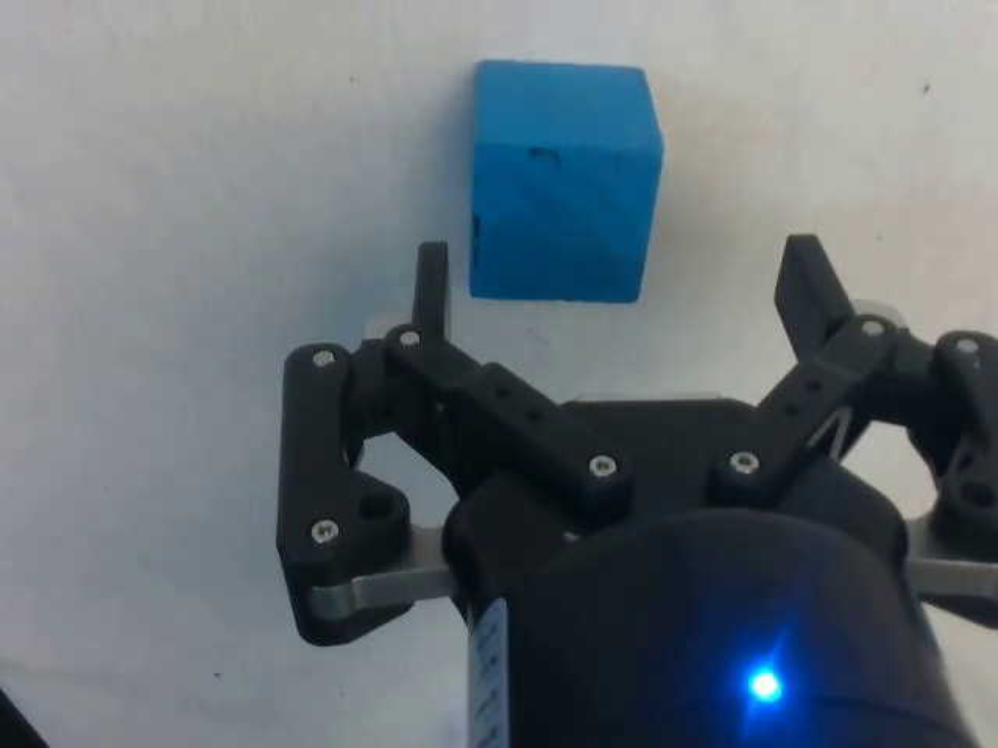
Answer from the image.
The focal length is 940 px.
- The blue cube: how long (m)?
= 0.068
